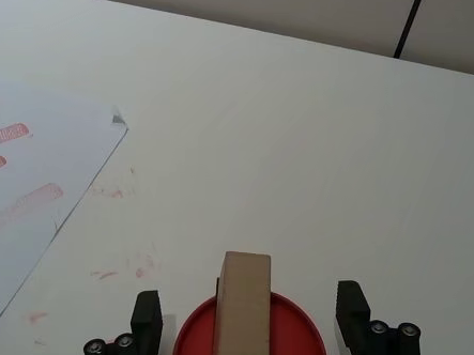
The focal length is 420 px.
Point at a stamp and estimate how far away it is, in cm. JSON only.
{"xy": [245, 312], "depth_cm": 17.3}
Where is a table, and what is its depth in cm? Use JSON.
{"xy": [110, 256], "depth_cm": 22.5}
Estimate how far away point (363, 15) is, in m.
0.34
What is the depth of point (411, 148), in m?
0.29
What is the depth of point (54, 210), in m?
0.24
